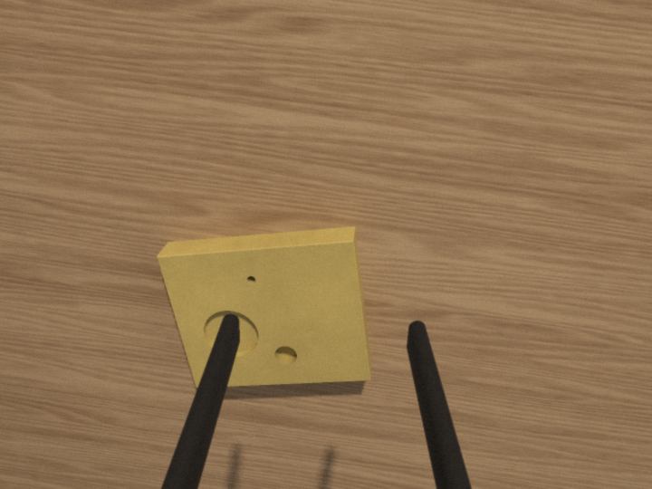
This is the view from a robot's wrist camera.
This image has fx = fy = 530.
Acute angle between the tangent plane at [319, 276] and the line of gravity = 90°
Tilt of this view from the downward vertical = 27°
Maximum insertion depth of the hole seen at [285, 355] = 0.7 cm
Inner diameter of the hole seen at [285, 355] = 1.2 cm
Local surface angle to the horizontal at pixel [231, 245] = 89°
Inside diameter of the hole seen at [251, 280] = 0.4 cm
